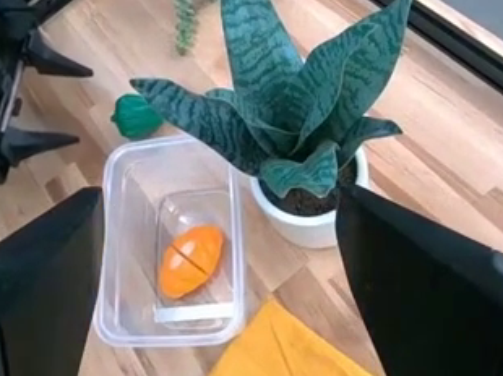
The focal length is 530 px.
**Question:** To touch the green plant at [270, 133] and then the orange toy fruit at [190, 260], should the gripper travel to the left or right?
**Answer:** left

**Question:** If you widened the canvas to add room next to the orange toy fruit at [190, 260] on the side away from the green plant, which edge would you extend, left or right?
**Answer:** left

